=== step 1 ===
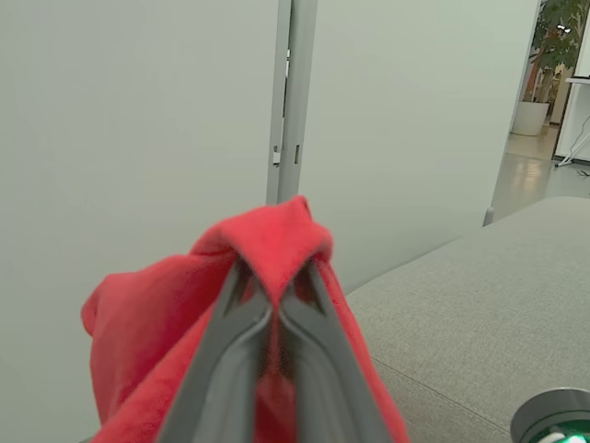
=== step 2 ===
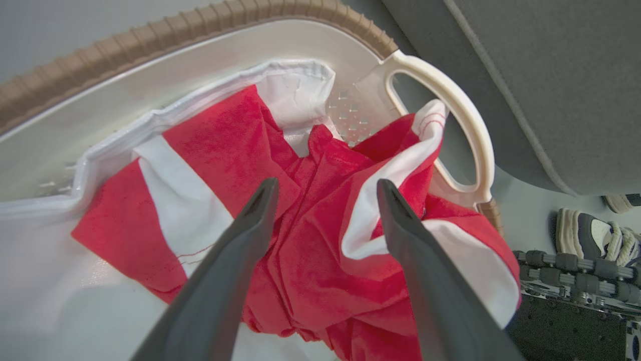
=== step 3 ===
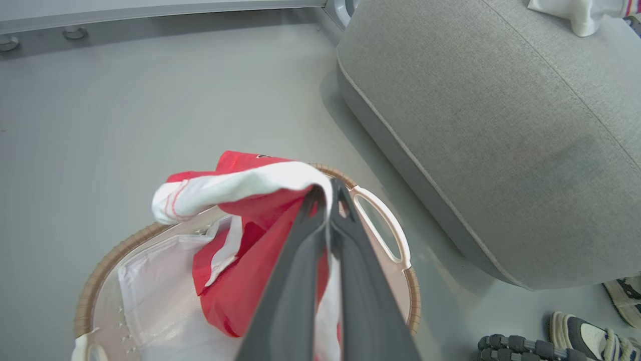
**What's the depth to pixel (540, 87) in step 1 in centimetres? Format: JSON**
{"result_cm": 424.8}

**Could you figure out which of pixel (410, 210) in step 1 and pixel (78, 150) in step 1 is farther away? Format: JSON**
{"result": "pixel (410, 210) in step 1"}

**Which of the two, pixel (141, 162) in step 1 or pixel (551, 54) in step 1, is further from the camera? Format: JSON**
{"result": "pixel (551, 54) in step 1"}

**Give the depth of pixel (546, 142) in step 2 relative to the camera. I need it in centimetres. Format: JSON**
{"result_cm": 26.6}

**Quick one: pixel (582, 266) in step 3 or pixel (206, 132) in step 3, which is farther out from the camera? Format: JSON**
{"result": "pixel (206, 132) in step 3"}

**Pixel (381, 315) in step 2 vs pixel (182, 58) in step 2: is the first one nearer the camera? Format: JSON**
{"result": false}

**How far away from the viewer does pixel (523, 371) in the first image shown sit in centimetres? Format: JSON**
{"result_cm": 47.0}

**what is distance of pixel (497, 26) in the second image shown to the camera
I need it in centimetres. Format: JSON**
{"result_cm": 22.8}

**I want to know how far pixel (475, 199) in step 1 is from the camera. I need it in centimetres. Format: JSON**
{"result_cm": 145.3}

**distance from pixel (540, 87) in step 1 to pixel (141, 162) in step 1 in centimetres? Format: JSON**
{"result_cm": 455.6}

